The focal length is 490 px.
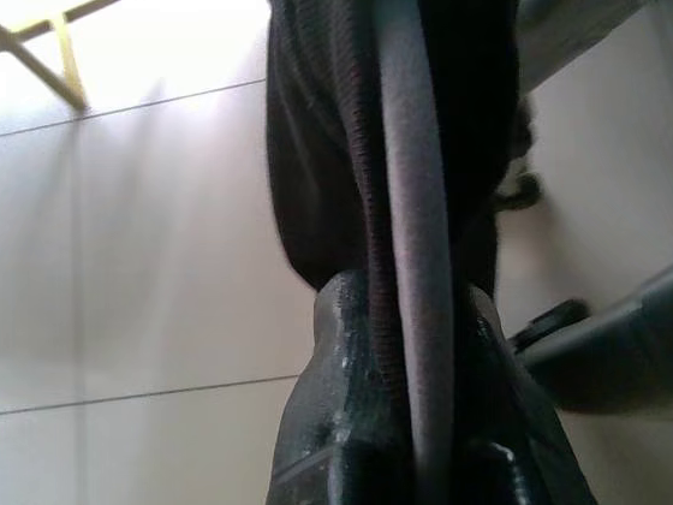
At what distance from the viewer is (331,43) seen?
2.67 inches

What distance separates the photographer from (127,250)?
0.916 meters

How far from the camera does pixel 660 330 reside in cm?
28.0

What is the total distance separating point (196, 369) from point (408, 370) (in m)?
0.863

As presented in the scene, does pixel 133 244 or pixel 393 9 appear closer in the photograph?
pixel 393 9

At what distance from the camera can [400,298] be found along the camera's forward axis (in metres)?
0.060

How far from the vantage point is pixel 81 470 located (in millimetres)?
870

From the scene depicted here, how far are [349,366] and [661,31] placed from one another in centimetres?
107.5

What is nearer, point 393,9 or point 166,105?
point 393,9

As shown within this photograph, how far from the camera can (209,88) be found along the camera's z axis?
3.106 ft

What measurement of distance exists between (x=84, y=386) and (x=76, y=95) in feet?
1.846

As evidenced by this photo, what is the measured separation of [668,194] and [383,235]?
959 millimetres

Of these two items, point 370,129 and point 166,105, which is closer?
point 370,129

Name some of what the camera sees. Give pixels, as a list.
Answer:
- grey hanger bar (406, 178)

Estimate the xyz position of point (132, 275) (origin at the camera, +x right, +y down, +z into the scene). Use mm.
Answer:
(-376, 43, 907)

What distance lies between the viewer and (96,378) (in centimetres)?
89.1

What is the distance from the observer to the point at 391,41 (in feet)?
0.194

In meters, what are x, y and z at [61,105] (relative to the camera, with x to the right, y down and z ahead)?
(-0.555, -0.298, 0.992)
